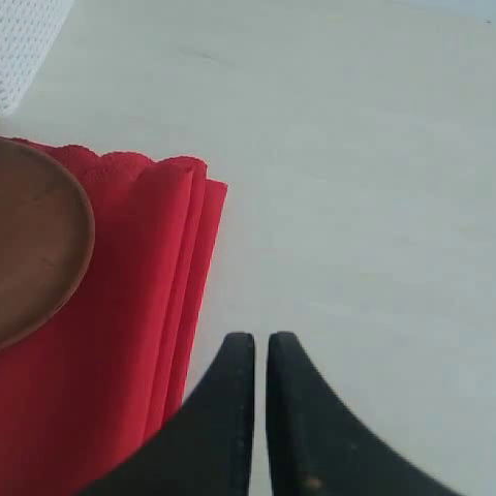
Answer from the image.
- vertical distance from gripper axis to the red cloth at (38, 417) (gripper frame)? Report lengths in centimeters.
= down by 10.7
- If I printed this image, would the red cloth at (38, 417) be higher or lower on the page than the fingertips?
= Lower
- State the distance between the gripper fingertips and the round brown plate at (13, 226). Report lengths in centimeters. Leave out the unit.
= 23.7
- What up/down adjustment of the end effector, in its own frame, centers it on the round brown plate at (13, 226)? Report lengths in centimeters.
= down by 3.4
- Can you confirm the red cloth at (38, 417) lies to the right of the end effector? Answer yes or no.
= No
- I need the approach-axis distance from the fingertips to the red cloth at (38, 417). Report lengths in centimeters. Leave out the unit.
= 10.7
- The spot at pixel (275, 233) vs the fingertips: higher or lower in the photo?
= Higher
